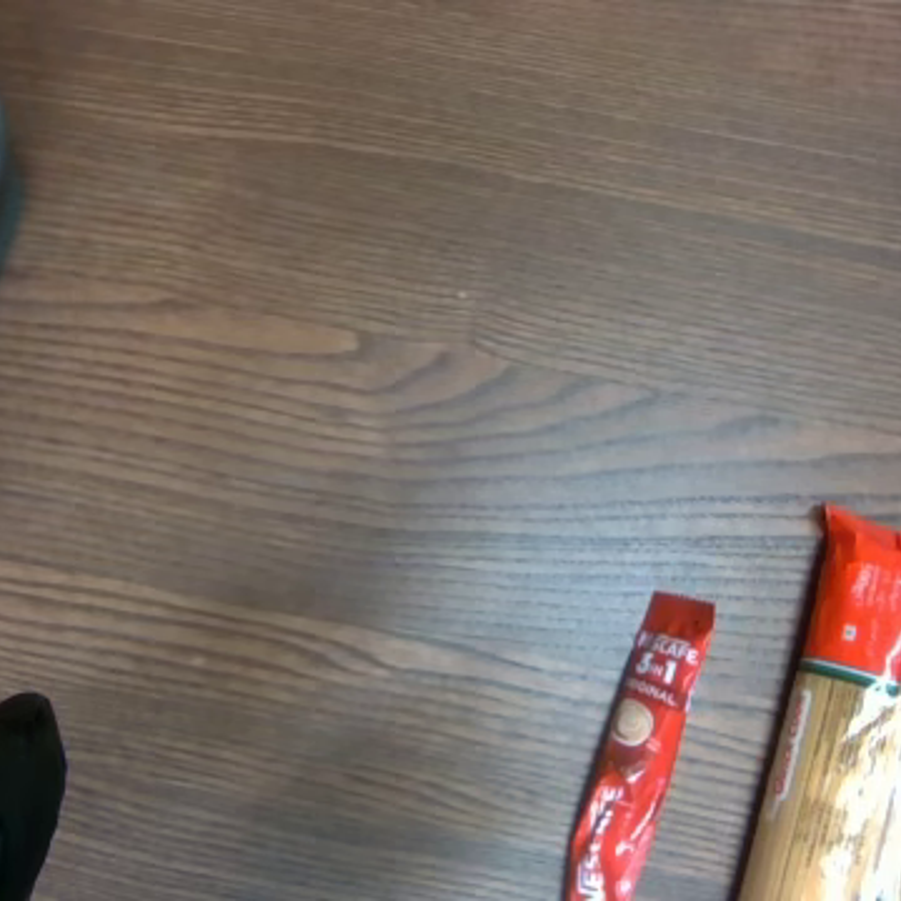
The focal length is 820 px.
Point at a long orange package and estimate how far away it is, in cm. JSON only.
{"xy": [611, 842], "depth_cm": 30.4}
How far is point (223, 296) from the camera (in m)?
0.35
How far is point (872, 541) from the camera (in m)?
0.33
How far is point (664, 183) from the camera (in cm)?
37.9
